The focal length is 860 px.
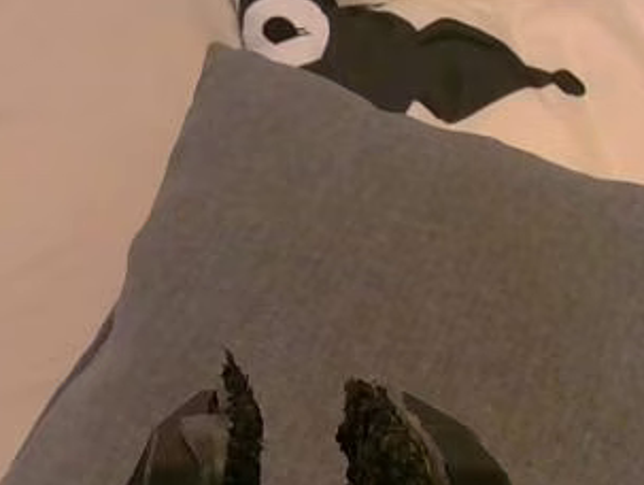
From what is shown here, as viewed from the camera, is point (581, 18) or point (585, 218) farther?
point (581, 18)

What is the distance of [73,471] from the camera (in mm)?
265

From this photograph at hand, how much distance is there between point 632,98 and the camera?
0.477m

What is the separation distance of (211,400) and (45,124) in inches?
16.11

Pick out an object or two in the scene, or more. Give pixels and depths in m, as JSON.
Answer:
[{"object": "pillow", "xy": [455, 300], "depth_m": 0.274}]

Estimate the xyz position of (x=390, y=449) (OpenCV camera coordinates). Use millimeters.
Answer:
(7, 23, 95)

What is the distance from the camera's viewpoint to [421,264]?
0.285 m

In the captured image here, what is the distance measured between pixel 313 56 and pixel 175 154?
0.455 feet

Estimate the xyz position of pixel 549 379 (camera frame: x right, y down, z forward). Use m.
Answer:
(0.066, 0.040, 0.258)

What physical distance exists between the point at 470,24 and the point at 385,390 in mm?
421

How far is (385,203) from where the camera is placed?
307 mm

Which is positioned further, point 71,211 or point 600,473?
point 71,211

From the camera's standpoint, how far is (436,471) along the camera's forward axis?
0.087 meters

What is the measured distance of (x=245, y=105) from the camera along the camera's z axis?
37.2cm

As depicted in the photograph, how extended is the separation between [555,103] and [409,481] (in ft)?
1.334

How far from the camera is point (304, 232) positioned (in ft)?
0.996

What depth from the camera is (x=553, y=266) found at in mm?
283

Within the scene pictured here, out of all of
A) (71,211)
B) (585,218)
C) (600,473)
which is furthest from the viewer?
(71,211)
